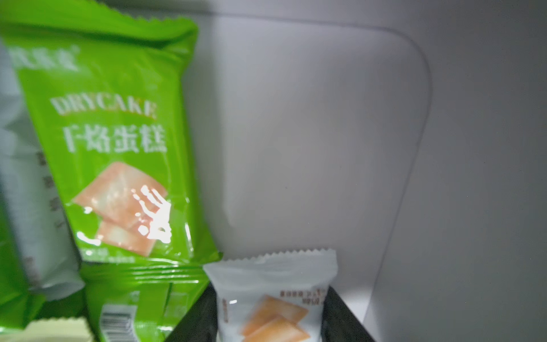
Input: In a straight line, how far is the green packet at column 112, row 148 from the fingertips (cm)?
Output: 8.6
